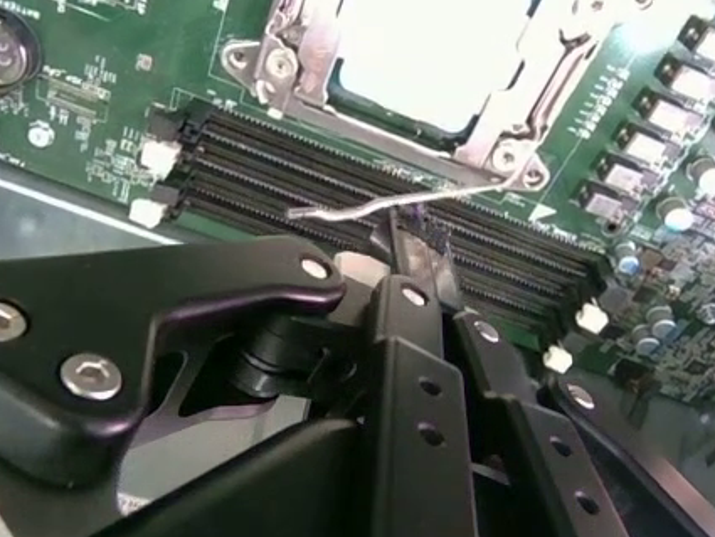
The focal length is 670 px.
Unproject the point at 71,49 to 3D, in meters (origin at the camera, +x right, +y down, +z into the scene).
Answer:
(-0.083, -0.063, 0.193)

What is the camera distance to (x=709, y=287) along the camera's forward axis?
223 mm

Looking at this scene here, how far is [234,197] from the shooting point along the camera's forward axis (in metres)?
0.214

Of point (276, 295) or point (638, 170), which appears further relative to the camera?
point (638, 170)

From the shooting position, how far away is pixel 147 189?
0.218m

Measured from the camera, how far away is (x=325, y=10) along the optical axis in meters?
0.175

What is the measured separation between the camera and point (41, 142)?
20.9 centimetres

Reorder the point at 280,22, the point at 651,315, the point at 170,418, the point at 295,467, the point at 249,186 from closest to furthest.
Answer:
the point at 295,467 < the point at 170,418 < the point at 280,22 < the point at 249,186 < the point at 651,315

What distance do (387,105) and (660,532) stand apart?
12.8 cm

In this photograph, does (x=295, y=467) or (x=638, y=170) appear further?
(x=638, y=170)

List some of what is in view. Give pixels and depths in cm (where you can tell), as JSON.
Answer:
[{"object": "cpu cover", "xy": [298, 19], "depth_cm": 17.7}, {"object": "thin wire locking lever", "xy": [387, 201]}]

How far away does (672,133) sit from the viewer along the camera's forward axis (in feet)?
0.629

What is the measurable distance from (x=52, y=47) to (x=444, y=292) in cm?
13.8

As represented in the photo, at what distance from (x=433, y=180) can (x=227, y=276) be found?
0.116 meters

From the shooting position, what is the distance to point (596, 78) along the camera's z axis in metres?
0.186

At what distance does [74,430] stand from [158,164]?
136 mm

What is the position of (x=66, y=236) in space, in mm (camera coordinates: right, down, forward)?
(-91, -10, 208)

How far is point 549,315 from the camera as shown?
9.03 inches
